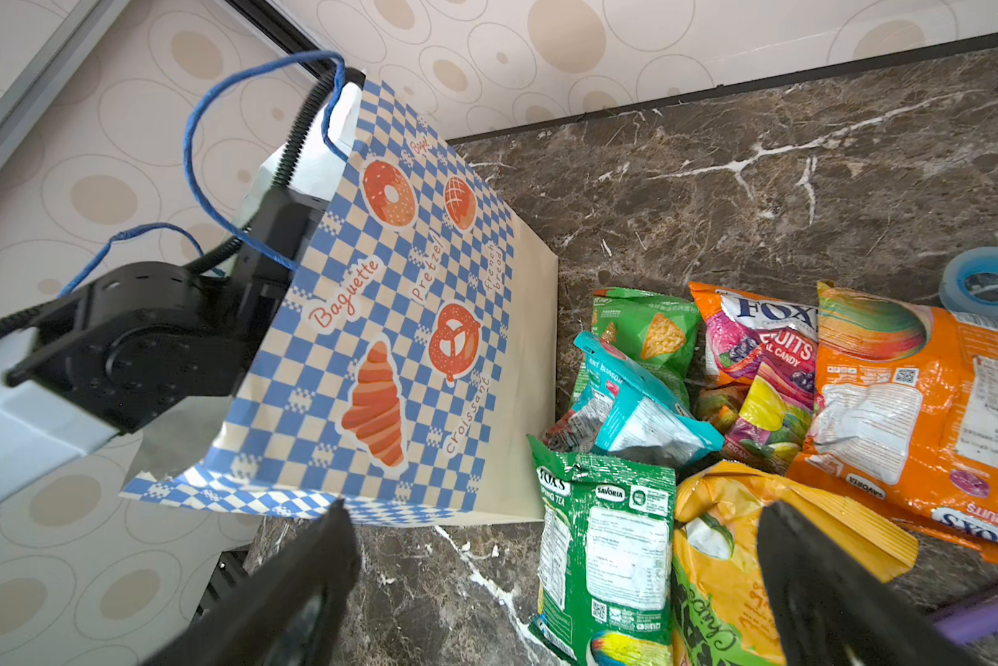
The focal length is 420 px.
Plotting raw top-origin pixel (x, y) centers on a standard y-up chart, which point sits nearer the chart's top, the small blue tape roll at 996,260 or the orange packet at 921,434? The orange packet
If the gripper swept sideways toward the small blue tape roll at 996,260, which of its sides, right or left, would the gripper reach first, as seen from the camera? Left
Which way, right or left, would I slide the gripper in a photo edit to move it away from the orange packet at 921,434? Left
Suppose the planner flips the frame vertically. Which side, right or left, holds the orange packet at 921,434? Right
